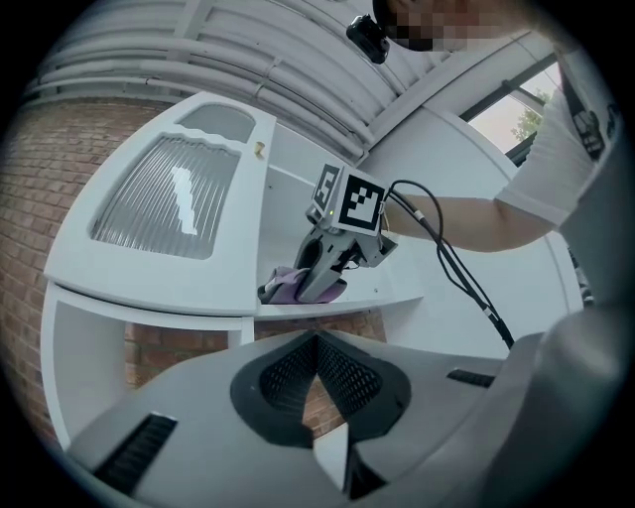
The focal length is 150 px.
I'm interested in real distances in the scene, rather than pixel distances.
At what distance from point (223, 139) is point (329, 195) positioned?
300 millimetres

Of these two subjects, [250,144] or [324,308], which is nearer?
[324,308]

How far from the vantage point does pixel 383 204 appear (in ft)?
0.526

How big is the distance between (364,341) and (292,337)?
0.160 feet

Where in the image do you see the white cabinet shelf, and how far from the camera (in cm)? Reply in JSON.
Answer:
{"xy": [397, 297], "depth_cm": 42.6}

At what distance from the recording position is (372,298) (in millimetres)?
472

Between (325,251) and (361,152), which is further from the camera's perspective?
(361,152)

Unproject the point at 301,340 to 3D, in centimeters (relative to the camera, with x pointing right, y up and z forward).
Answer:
(-1.1, -5.7, 9.0)

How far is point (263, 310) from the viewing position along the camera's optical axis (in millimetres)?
189

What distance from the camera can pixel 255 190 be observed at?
0.793 feet

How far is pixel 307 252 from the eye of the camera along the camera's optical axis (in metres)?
0.241

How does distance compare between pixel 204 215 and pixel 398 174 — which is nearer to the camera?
pixel 204 215

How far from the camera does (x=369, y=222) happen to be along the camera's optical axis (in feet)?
0.528

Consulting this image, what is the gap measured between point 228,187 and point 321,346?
0.873ft

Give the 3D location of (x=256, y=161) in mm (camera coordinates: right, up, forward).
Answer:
(-130, 198, 275)

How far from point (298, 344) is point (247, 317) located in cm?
11.8

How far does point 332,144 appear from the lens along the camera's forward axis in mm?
1127

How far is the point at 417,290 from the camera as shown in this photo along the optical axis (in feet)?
1.977
